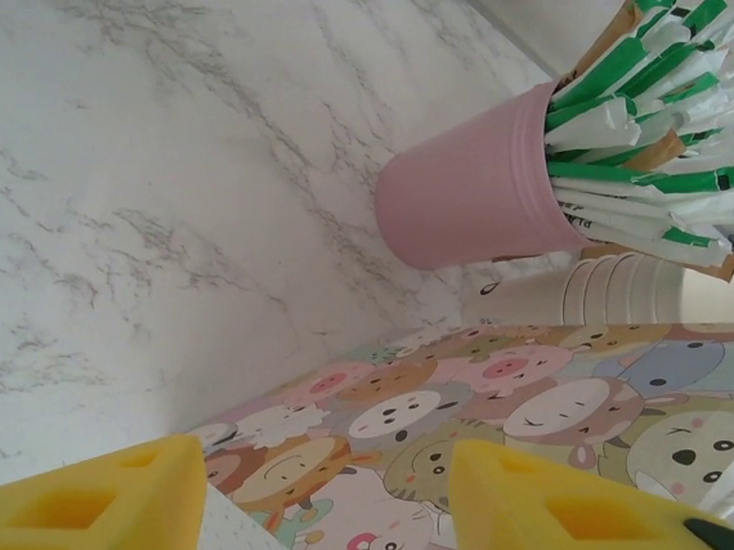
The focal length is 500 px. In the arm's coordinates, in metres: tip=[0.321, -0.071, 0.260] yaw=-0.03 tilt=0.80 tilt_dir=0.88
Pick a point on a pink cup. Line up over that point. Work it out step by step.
Pink cup: at (464, 199)
Where the gripper would land: (113, 386)
Gap right in the image: about 0.201 m
Gap up in the image: about 0.127 m
Image right, in the arm's axes = (cos(yaw), sin(yaw)) = (cos(-0.03), sin(-0.03)) = (1.000, -0.030)
Image up, in the arm's axes = (-sin(yaw), cos(yaw)) = (0.030, 1.000)
Move = gap right * image right + gap up * image up = 0.201 * (1.000, -0.030) + 0.127 * (0.030, 1.000) = (0.205, 0.121) m
Goal = tip + move = (0.321, -0.071) + (0.205, 0.121) = (0.526, 0.050) m
Length of the move = sqrt(0.205^2 + 0.121^2) = 0.238 m
Already lined up (within 0.02 m)? 0.238 >= 0.02, so no
